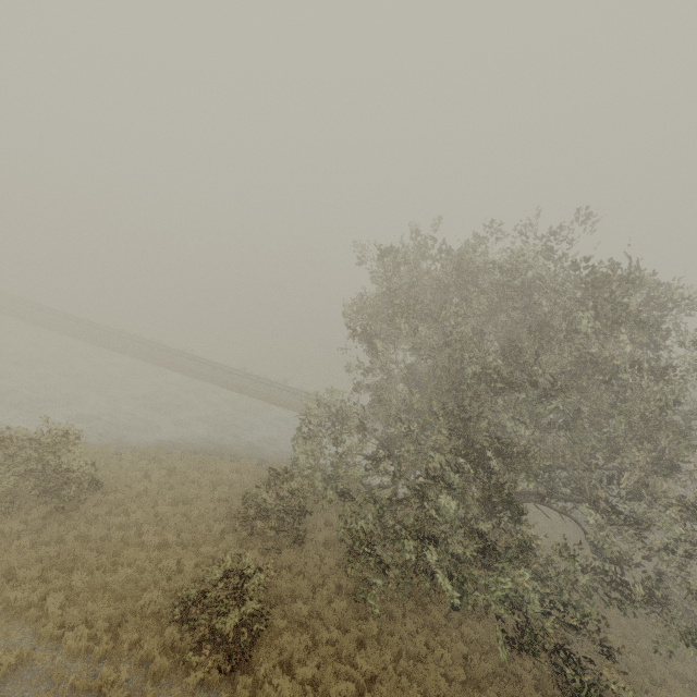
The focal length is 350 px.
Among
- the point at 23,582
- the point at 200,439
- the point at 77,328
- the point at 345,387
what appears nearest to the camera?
the point at 23,582

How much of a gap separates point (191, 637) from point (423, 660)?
26.1ft

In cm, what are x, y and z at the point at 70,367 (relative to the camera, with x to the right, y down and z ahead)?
(-2161, 148, 2706)

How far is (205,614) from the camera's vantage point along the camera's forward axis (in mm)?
9680

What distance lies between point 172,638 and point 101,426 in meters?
14.4

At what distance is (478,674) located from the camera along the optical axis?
39.0 ft

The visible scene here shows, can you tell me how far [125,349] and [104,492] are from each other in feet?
73.6

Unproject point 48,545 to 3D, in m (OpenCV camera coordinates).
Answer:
(-10.18, 6.67, 11.83)

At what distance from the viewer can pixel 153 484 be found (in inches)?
621

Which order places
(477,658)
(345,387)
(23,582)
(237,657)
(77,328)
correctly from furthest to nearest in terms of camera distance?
1. (345,387)
2. (77,328)
3. (477,658)
4. (23,582)
5. (237,657)

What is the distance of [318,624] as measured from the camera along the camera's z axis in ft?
37.9

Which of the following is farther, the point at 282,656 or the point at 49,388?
the point at 49,388

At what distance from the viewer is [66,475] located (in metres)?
12.9

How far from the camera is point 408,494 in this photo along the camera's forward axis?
11961 millimetres

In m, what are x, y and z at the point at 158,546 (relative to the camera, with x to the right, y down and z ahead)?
(-7.25, 7.54, 13.29)

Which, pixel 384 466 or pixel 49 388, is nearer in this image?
pixel 384 466

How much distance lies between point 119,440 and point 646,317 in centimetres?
2437

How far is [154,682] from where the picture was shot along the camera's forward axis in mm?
8992

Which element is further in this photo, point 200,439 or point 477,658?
point 200,439

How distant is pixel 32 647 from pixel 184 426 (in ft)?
49.6

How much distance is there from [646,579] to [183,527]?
1700 cm

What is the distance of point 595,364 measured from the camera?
33.3 feet

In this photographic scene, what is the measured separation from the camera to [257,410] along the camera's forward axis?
3084 centimetres
